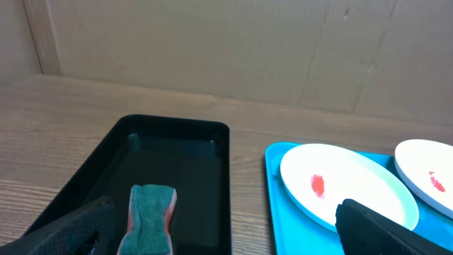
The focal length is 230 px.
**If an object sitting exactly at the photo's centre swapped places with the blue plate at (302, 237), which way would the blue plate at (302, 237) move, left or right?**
left

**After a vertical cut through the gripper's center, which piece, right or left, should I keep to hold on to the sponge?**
left

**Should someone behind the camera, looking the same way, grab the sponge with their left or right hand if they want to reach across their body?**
right

